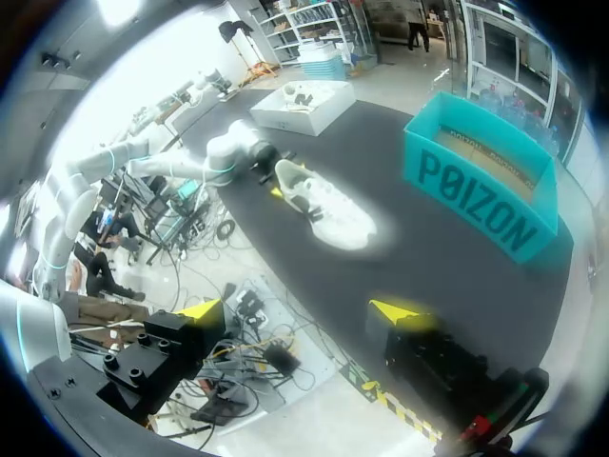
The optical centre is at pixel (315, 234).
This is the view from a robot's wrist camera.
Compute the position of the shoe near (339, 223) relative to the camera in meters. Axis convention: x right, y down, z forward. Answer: 0.084, -0.015, 0.405
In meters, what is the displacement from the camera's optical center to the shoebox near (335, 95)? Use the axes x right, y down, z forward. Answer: 0.139, -0.503, 0.617
